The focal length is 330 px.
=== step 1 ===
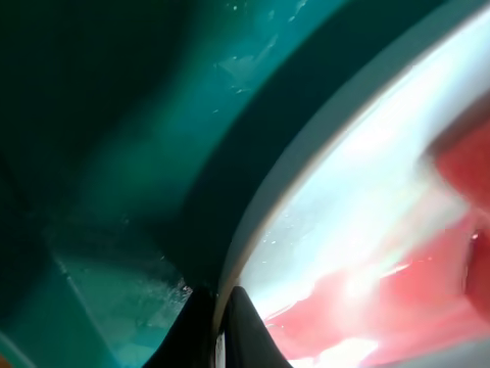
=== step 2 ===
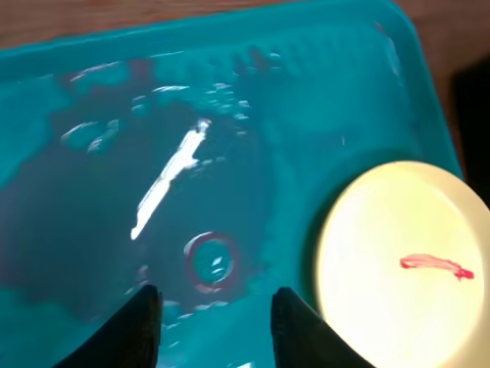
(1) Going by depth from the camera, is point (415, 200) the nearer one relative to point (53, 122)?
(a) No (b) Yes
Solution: a
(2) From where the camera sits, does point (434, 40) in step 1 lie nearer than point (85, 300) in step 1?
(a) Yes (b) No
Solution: a
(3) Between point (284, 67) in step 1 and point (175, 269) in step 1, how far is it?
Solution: 2 in
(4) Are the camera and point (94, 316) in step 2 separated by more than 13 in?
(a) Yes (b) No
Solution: b
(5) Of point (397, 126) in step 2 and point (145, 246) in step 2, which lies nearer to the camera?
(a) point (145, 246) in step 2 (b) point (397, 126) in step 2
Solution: a
